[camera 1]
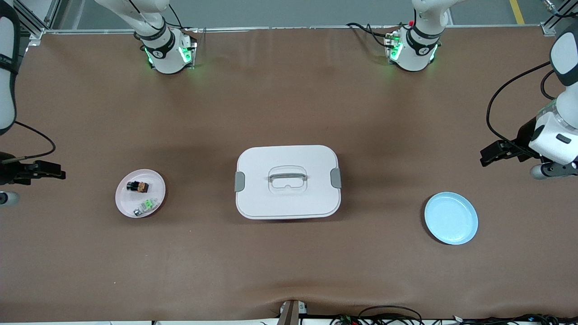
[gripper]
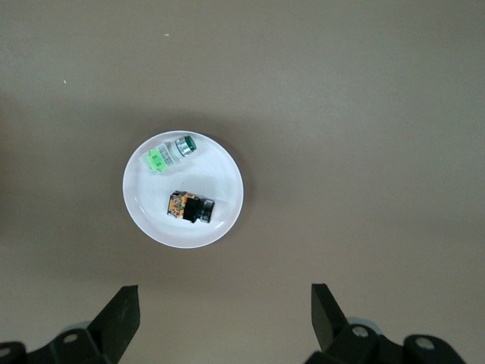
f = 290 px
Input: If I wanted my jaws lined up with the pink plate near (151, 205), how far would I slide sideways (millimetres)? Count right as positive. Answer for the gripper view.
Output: -133
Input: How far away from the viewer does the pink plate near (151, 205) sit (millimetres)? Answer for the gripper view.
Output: 466
